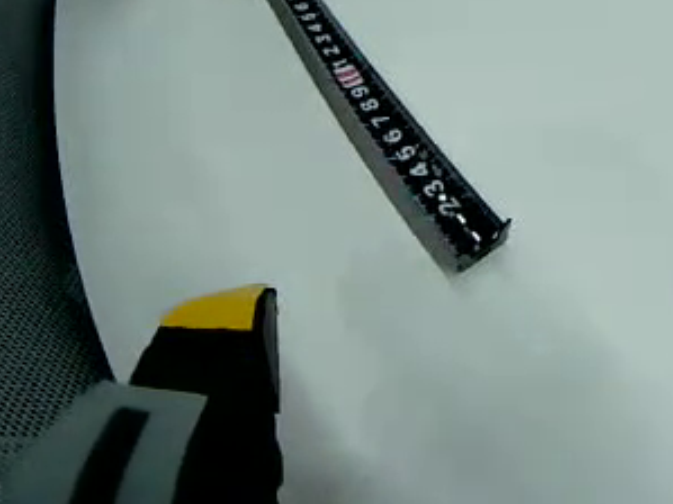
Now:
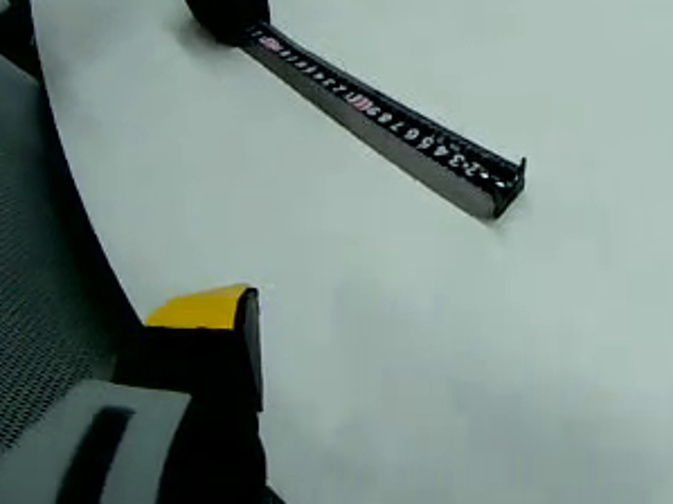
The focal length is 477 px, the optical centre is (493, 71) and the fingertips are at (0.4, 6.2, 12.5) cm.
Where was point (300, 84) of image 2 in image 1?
[293, 32]
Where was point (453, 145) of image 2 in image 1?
[435, 166]
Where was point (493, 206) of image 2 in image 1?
[461, 261]
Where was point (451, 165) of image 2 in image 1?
[425, 194]
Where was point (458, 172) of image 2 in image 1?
[431, 206]
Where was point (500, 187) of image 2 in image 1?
[477, 240]
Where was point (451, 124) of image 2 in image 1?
[437, 142]
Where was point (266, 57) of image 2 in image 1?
out of view
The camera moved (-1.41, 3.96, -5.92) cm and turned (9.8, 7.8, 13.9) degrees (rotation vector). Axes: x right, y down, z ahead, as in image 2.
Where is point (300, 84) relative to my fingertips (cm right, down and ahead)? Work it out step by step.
Match in image 1: (293, 32)
Lens distortion: small
Without the rotation = (293, 32) rotated by (-9.8, -7.8, -13.9) degrees = (216, 175)
Parallax in y = 175 - 84 = 91 px
Pixels from centre = 175 - 71 = 104 px
Depth = (focal length × move down - pixels from centre × move ahead) / parallax = (477 × 3.96 - 104 × (-5.92)) / 91 = (1888.92 - (-615.68)) / 91 = 2504.6 / 91 = 27.5 cm
Right of the camera ≈ -11.8 cm
Down from the camera ≈ 0.8 cm
Offset = (right, down, depth) - fingertips = (-11.8, 0.8, 27.5) - (0.4, 6.2, 12.5) = (-12.2, -5.4, 15.0) cm
Between the fingers? no
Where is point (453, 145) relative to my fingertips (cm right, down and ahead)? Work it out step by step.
Match in image 1: (435, 166)
Lens distortion: small
Without the rotation = (435, 166) rotated by (-9.8, -7.8, -13.9) degrees = (400, 278)
Parallax in y = 278 - 145 = 133 px
Pixels from centre = 278 - 71 = 207 px
Depth = (focal length × move down - pixels from centre × move ahead) / parallax = (477 × 3.96 - 207 × (-5.92)) / 133 = (1888.92 - (-1225.44)) / 133 = 3114.36 / 133 = 23.4 cm
Right of the camera = (x - centre x) × depth / focal length = (453 - 493) × 23.4 / 477 = -2.0 cm
Down from the camera = (y - centre y) × depth / focal length = (145 - 71) × 23.4 / 477 = 3.6 cm
Offset = (right, down, depth) - fingertips = (-2.0, 3.6, 23.4) - (0.4, 6.2, 12.5) = (-2.4, -2.6, 10.9) cm
Between the fingers? no
